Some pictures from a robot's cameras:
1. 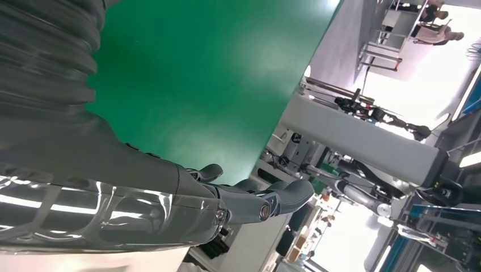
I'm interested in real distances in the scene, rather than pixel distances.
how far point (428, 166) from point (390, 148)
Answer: 0.19 m
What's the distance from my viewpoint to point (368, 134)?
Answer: 1.34 m
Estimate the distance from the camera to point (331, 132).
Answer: 1.42 m
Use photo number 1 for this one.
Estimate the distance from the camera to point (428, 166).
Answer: 1.21 m
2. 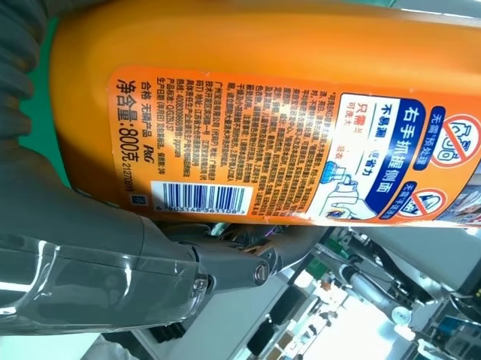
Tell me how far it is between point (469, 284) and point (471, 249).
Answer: 0.12 m
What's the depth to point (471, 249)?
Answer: 1.20 m
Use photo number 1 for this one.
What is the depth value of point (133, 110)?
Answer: 0.35 m
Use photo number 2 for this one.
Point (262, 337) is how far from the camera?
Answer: 2.07 m
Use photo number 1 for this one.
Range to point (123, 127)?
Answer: 0.34 m
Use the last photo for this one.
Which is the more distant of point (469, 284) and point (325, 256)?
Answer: point (325, 256)
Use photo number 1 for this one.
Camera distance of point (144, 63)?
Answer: 0.33 m
